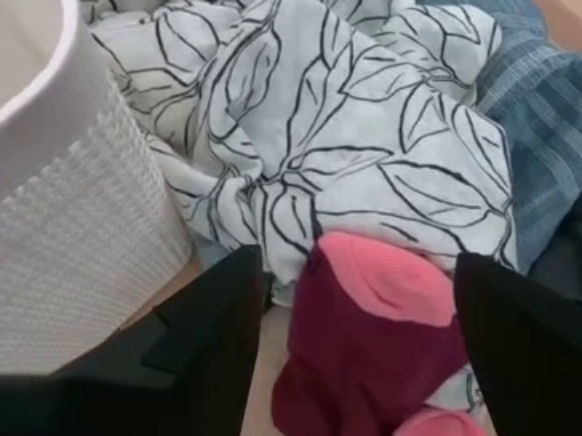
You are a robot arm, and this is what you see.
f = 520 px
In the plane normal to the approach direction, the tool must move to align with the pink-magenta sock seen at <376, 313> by 1 cm to the right and 5 cm down.
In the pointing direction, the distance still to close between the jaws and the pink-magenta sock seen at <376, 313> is 6 cm.
